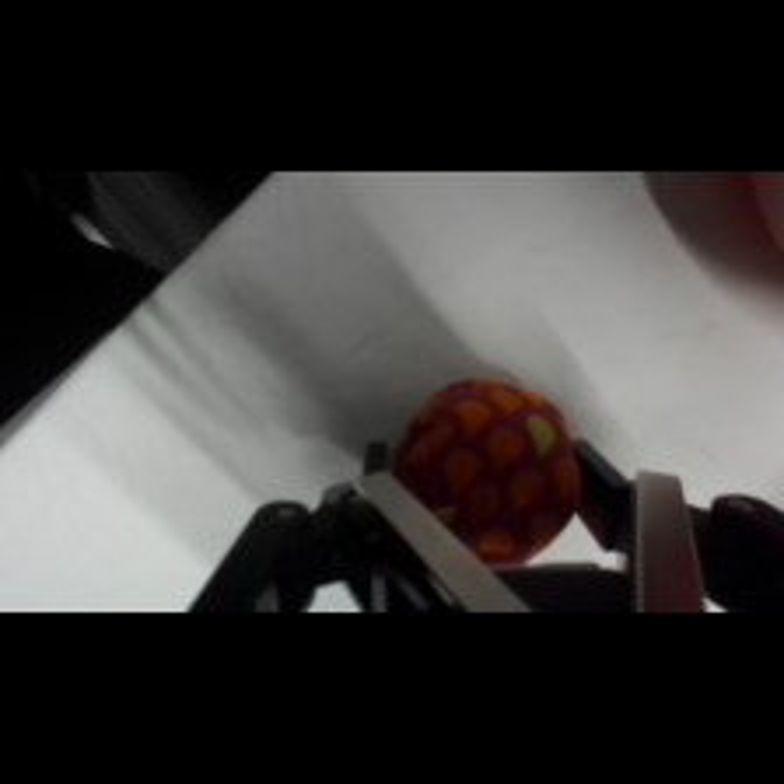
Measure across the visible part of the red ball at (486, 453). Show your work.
Physical span ≈ 5.5 cm
Edge pixels: (431, 401), (563, 526)
Apparent span = √((563 − 431)² + (526 − 401)²) = 182 px
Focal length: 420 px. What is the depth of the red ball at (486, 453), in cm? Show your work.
Distance from the camera = focal length × physical span ÷ apparent span = 420 × 5.5 ÷ 182 = 12.7 cm
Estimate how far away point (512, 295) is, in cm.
15.8
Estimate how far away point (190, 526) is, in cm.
18.3
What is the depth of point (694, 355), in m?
0.17
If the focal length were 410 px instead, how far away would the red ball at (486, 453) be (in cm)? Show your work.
Distance from the camera = focal length × physical span ÷ apparent span = 410 × 5.5 ÷ 182 = 12.4 cm
